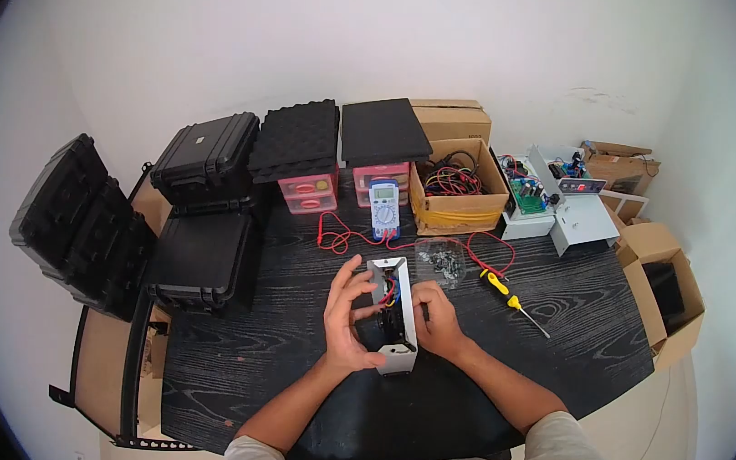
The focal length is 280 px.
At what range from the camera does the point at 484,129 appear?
37.95 inches

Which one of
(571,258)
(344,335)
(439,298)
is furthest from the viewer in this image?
(571,258)

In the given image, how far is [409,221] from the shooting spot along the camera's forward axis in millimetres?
695

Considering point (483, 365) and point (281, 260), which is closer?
point (483, 365)

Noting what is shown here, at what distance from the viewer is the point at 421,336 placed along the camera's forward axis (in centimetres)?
40.6

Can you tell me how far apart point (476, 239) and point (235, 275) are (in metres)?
0.547

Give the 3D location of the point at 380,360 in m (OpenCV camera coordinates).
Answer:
(0.013, 0.153, 0.303)

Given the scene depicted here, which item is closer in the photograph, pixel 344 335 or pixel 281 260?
pixel 344 335

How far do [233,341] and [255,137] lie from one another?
1.602ft

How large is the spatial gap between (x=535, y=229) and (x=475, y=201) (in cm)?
19.6

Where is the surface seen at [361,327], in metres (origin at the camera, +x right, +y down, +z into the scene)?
(-0.014, 0.202, 0.554)

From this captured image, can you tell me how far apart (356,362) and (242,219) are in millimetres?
409

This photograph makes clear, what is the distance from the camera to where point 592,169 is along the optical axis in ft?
3.979

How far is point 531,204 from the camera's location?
0.603 meters

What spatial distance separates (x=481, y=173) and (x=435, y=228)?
197 mm

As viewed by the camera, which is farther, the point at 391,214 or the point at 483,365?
the point at 391,214

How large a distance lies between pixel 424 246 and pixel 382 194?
0.154 metres

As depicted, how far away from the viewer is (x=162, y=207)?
714 millimetres

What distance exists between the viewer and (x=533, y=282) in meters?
0.561

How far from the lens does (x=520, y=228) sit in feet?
1.950

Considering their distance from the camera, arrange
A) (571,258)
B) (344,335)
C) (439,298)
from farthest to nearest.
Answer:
(571,258)
(439,298)
(344,335)

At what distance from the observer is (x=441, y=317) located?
0.388 m

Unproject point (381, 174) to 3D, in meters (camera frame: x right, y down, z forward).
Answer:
(0.032, -0.130, 0.646)
